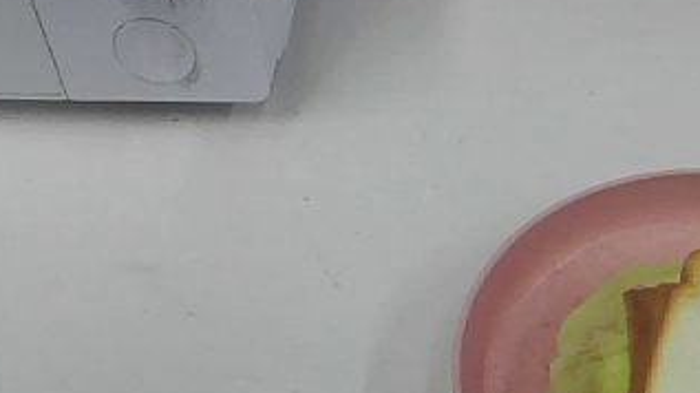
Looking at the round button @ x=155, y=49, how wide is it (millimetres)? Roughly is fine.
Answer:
35 millimeters
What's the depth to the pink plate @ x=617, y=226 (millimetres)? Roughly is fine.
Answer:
463 millimeters
